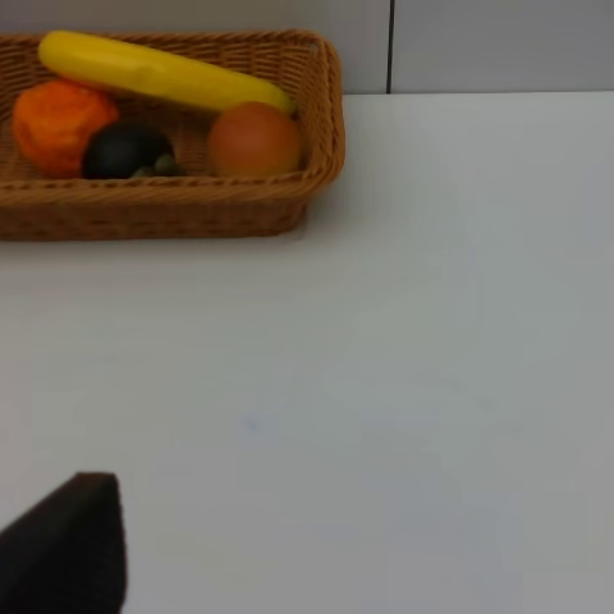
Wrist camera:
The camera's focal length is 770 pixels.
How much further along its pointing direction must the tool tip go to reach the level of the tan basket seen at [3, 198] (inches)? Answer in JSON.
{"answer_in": 14.1}
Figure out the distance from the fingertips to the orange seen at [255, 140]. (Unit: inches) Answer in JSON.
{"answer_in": 16.7}
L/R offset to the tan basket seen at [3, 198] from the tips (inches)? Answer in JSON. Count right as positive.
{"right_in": -8.5}
